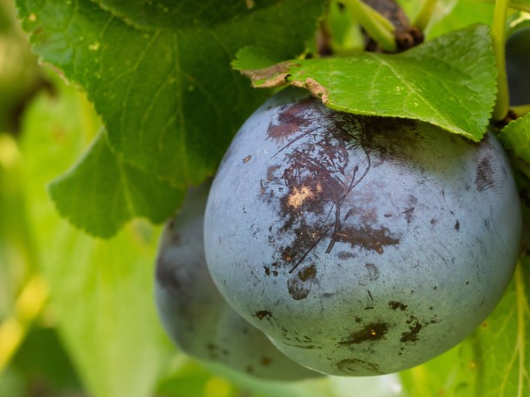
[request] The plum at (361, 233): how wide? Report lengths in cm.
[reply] 4.4 cm
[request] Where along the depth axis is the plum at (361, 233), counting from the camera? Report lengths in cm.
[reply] 19.9 cm
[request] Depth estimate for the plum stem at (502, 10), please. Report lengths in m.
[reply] 0.226 m
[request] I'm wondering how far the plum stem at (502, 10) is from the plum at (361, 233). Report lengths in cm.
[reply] 4.9 cm
